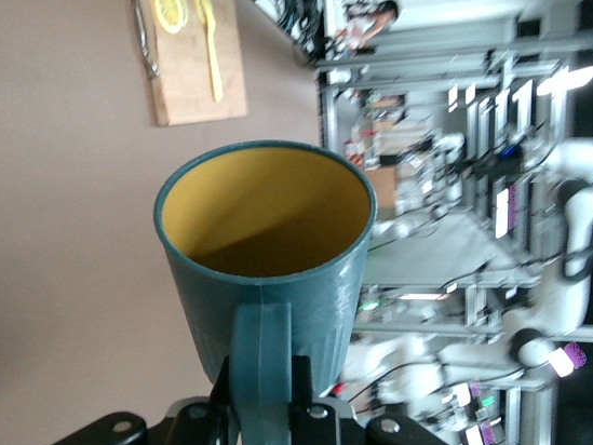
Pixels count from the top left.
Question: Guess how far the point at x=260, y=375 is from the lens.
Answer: That's 0.114 m.

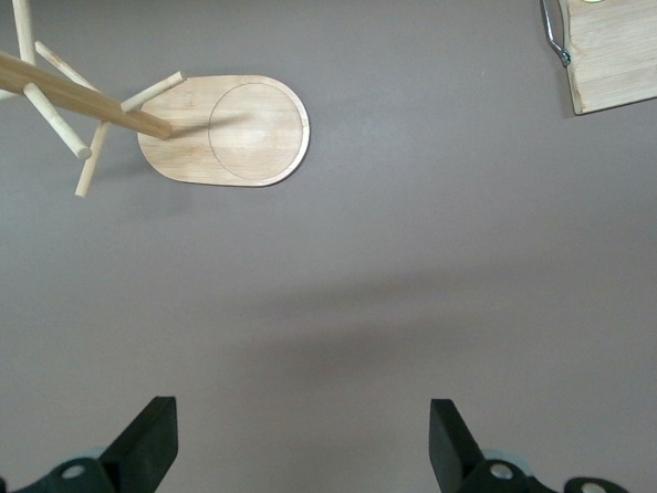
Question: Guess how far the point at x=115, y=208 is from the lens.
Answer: That's 0.512 m.

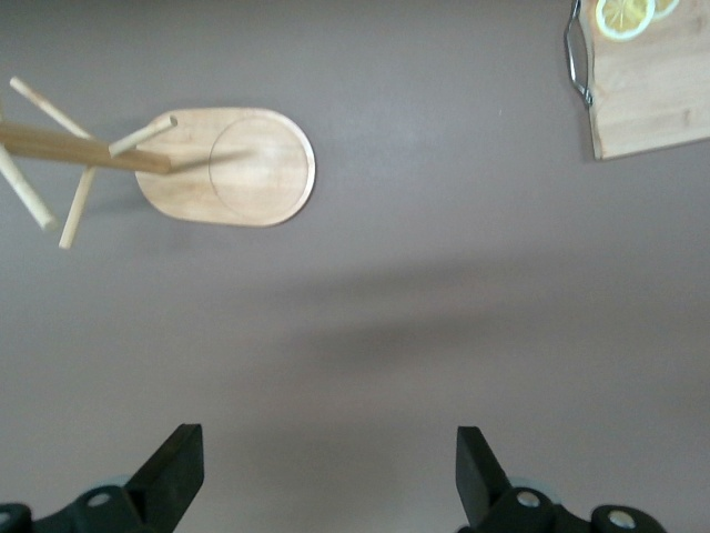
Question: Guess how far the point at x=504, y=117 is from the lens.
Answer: That's 0.446 m.

